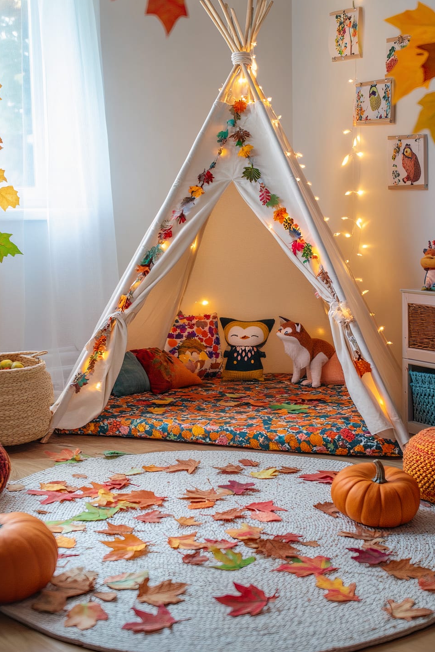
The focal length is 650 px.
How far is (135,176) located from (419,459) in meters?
2.75

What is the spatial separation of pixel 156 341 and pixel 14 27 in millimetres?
1966

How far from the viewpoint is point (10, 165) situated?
378 centimetres

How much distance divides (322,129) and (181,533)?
294 cm

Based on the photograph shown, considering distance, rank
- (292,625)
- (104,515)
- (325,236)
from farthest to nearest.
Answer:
(325,236), (104,515), (292,625)

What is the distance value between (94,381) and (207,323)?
0.99 metres

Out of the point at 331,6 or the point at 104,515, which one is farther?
the point at 331,6

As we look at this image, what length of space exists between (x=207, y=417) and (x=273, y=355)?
3.08 feet

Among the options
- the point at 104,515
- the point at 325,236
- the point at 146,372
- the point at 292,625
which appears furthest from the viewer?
the point at 146,372

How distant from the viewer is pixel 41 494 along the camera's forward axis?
2.51 meters

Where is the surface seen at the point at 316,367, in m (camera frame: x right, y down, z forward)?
(0.57, 0.24, 3.72)

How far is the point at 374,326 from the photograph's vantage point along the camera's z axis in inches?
130

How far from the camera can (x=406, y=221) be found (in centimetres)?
359

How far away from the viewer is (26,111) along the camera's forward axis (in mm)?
3771

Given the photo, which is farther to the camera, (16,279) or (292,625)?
(16,279)

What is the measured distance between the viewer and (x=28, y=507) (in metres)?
2.39

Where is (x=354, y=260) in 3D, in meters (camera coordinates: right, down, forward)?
(0.84, -0.40, 4.00)

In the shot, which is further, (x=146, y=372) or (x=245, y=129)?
(x=146, y=372)

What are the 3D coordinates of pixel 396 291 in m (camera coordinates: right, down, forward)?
(1.02, -0.20, 3.71)

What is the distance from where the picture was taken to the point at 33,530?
71.4 inches

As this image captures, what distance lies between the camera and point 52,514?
7.64ft

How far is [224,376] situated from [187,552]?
1.95 meters

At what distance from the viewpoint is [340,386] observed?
12.2 feet
